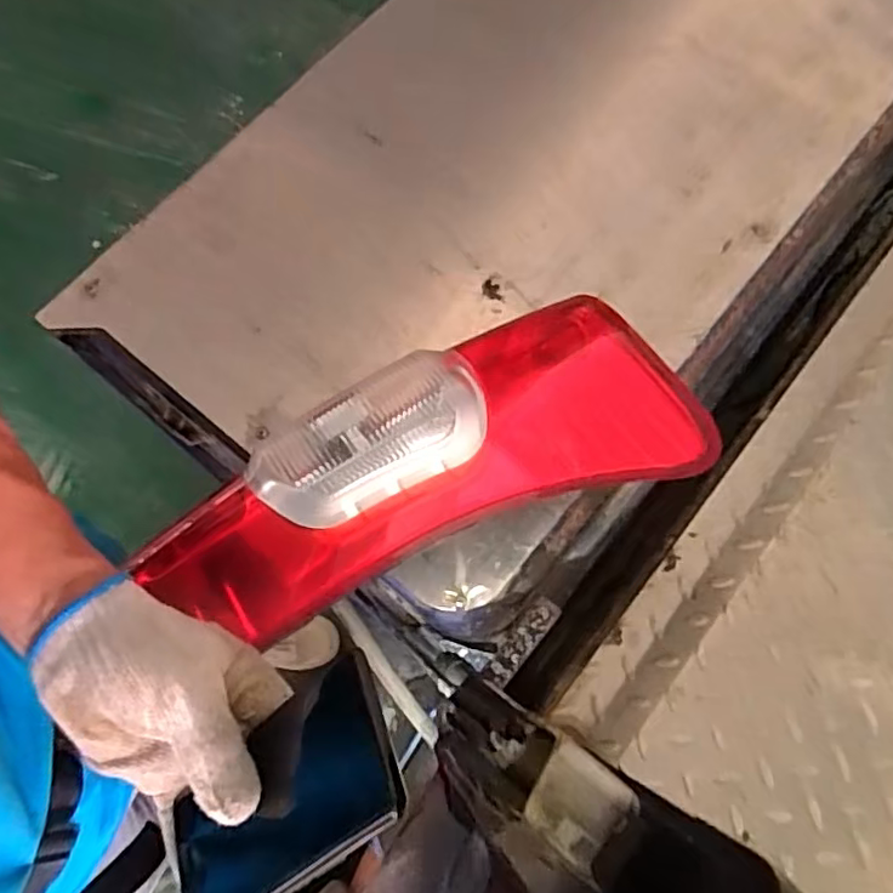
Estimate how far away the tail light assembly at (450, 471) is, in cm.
46.6
